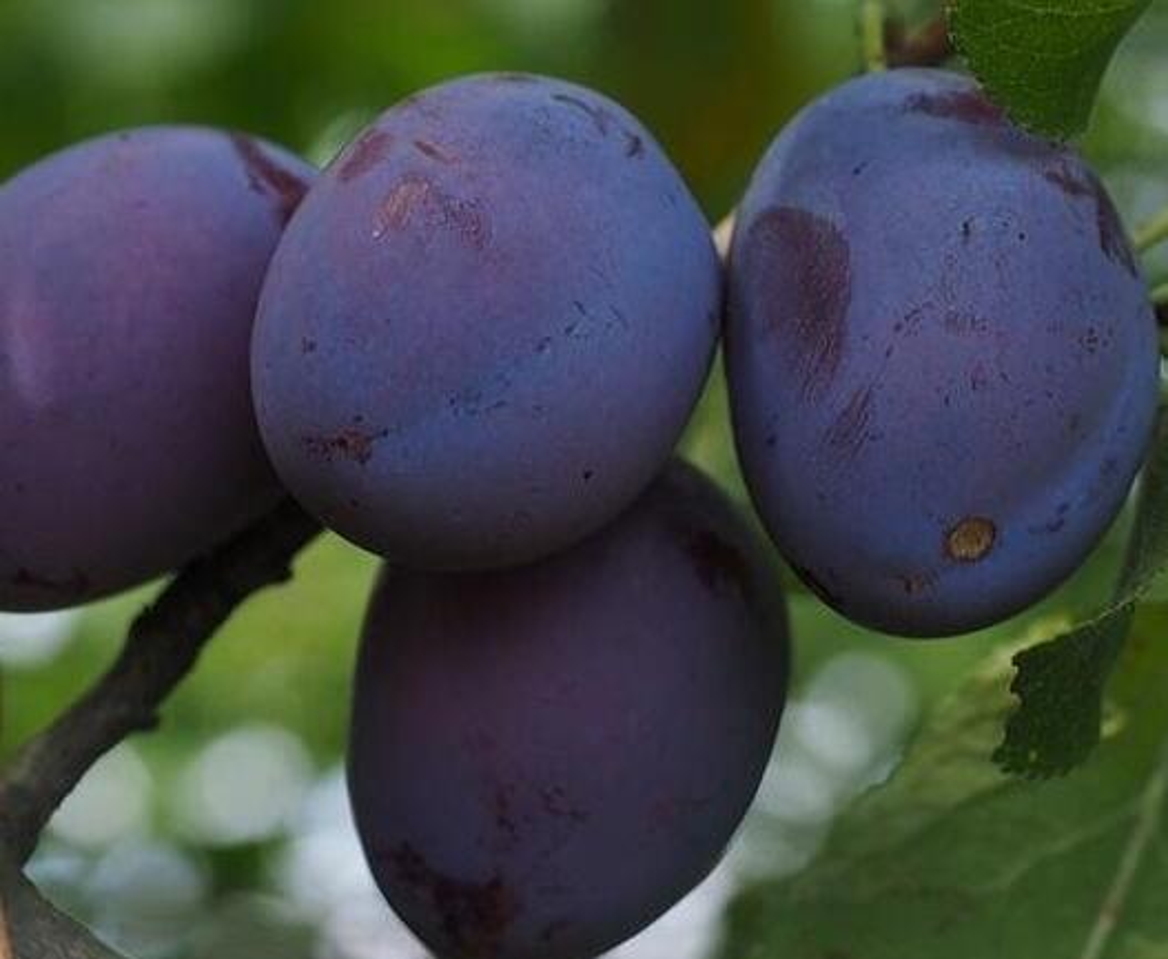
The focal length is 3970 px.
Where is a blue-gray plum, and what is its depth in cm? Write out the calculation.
Pixel: (936, 355)
Edge pixels: (905, 71), (962, 630)
Apparent size = √((962 - 905)² + (630 - 71)²) = 562 px
Actual size ≈ 4.7 cm
Distance = focal length × actual size / apparent size = 3970 × 4.7 / 562 = 33.2 cm
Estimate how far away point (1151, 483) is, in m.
0.348
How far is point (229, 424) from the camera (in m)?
0.351
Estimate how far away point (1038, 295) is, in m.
0.328
